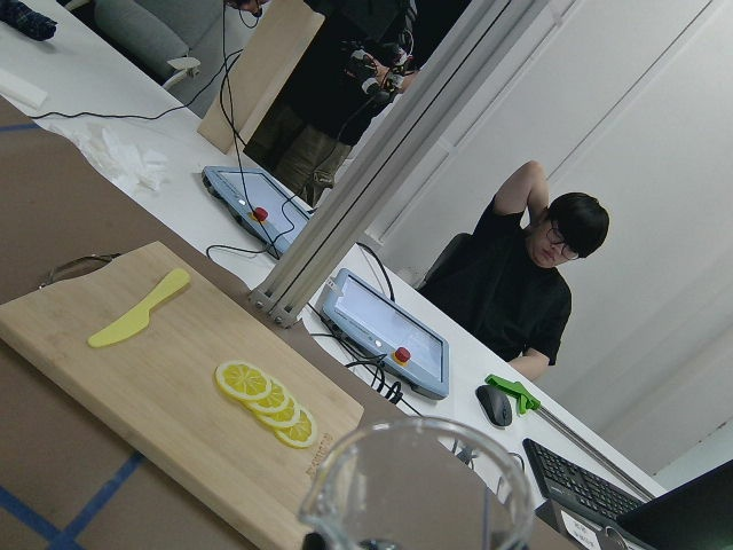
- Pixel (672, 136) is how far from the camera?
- Around 226.5 cm.
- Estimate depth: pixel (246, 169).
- Around 123.9 cm.
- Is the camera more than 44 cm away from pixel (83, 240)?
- Yes.
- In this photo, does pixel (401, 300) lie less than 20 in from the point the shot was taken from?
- No.
